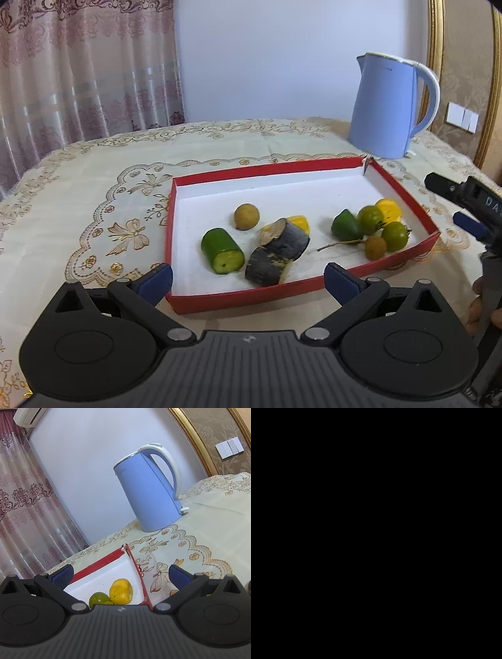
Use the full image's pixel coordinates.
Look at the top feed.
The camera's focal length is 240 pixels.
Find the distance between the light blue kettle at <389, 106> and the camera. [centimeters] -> 39.5 cm
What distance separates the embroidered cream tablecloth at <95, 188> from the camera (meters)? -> 0.363 m
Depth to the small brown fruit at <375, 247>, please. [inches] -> 8.9 in
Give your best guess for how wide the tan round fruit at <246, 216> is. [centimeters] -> 3.1 cm
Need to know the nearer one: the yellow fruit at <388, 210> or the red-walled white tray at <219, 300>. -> The red-walled white tray
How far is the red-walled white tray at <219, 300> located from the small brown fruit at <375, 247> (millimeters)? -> 169 mm
